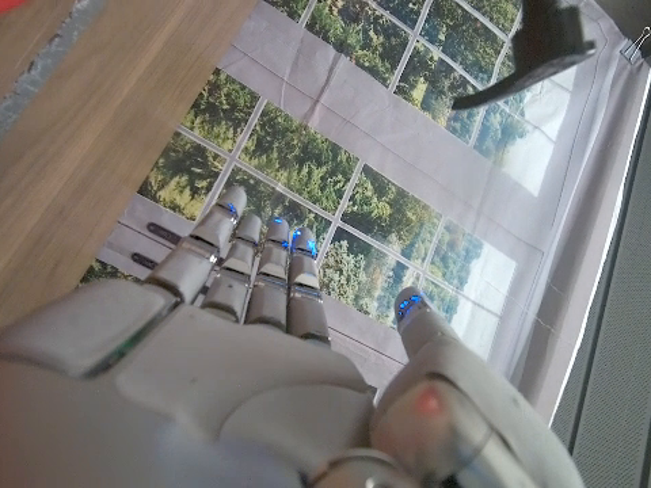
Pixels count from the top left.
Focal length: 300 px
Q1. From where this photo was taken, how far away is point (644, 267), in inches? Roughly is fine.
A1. That's 48 in.

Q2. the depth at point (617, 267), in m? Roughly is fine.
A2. It's about 1.28 m away.

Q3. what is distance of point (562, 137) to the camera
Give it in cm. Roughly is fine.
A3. Its depth is about 72 cm.

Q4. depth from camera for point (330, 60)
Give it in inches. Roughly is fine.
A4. Roughly 22 in from the viewpoint.

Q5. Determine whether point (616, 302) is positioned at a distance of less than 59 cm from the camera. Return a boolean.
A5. False

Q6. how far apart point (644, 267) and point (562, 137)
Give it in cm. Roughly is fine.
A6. roughly 88 cm

